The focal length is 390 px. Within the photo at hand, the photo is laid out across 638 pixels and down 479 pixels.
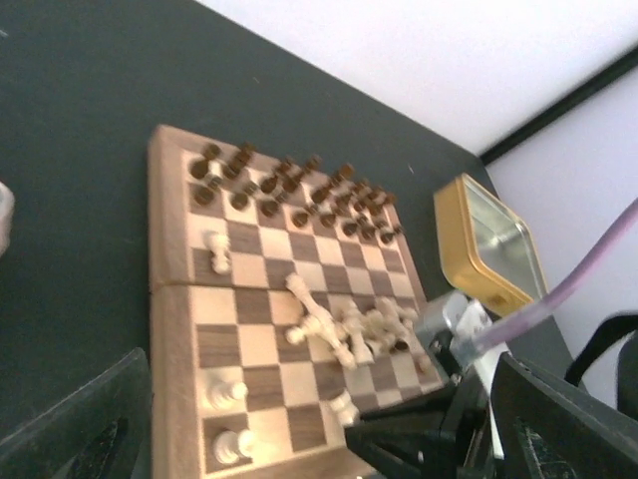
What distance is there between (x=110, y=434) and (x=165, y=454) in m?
0.163

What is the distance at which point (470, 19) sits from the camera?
60.9 centimetres

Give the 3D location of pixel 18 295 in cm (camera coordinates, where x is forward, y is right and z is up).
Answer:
(22.8, -17.9, -3.2)

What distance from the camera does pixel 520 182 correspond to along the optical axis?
0.858 meters

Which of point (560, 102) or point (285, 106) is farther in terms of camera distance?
point (560, 102)

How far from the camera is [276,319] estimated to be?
11.90 inches

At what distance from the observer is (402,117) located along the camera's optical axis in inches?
27.95

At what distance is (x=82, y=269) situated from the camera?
0.256 metres

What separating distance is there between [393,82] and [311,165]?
1.391 feet

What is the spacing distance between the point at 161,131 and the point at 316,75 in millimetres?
334

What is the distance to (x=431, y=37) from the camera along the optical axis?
626mm

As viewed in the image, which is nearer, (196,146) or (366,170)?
(196,146)

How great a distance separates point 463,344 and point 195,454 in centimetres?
16.3

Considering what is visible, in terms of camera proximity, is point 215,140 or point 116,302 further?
point 215,140

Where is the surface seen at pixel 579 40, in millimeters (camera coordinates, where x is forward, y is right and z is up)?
(678, 455, 354)

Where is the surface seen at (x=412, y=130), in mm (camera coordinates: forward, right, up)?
(712, 167, 204)

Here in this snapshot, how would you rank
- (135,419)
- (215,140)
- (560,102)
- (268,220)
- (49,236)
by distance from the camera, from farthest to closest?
(560,102) > (215,140) > (268,220) > (49,236) > (135,419)

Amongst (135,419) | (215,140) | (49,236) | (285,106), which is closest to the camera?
(135,419)

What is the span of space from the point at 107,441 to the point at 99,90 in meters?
0.336

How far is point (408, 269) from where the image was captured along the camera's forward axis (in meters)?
0.444

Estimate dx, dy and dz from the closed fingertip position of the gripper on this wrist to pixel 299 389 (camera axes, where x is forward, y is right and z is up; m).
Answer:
(0.191, -0.016, -0.075)

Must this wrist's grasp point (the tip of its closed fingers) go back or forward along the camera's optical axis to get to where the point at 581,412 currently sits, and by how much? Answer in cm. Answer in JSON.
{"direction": "back", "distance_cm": 3.2}

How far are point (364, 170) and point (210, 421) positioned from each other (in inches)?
15.23

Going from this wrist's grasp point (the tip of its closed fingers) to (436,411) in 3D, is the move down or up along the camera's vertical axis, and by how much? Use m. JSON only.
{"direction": "down", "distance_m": 0.072}

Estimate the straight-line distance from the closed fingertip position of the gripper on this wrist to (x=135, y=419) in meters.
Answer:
0.044

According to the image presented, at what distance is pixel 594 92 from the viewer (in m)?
0.755

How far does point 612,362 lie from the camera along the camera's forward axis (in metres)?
0.664
